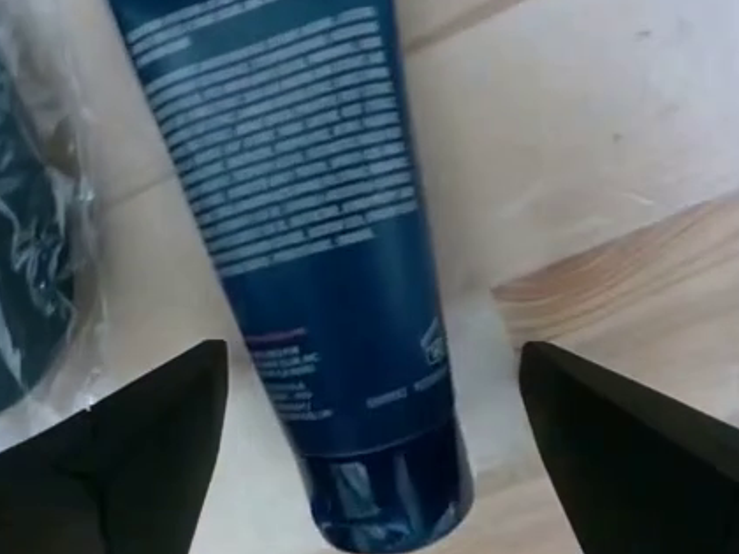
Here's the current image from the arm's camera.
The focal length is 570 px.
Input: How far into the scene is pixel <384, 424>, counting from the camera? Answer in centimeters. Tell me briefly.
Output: Pixel <384, 424> sits 9.3 centimeters from the camera.
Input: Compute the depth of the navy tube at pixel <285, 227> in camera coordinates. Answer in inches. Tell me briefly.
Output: In this image, the depth of the navy tube at pixel <285, 227> is roughly 3.3 inches.
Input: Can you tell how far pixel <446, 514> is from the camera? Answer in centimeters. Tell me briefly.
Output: In this image, the depth of pixel <446, 514> is roughly 9.9 centimeters.
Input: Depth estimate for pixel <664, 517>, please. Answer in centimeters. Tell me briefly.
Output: The camera is separated from pixel <664, 517> by 7.2 centimeters.
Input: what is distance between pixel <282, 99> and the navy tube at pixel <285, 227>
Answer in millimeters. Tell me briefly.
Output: Pixel <282, 99> and the navy tube at pixel <285, 227> sit about 18 millimeters from each other.
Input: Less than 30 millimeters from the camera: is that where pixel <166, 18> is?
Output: No.
